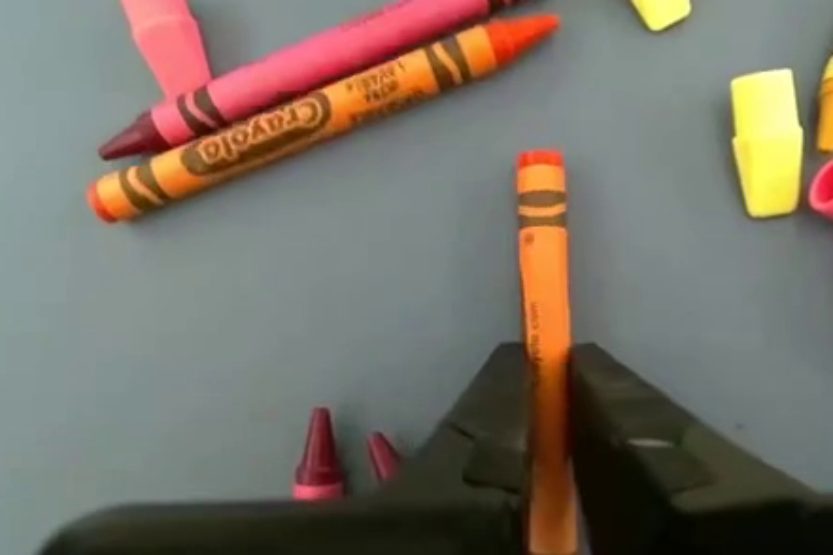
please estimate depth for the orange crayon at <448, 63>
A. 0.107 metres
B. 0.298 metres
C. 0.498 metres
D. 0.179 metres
A

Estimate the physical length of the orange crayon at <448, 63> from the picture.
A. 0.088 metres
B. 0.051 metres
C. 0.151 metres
A

